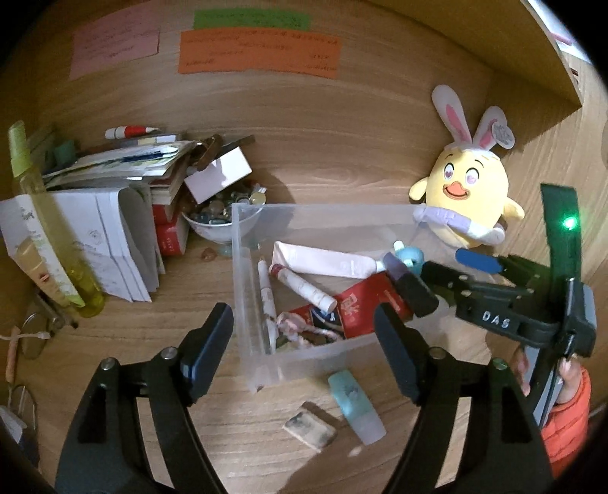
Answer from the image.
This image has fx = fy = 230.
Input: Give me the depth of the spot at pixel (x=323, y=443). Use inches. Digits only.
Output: 5.1
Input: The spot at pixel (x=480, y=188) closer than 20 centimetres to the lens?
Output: no
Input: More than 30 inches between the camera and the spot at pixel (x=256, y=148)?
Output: no
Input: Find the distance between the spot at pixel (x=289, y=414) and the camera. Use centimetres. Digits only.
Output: 15.2
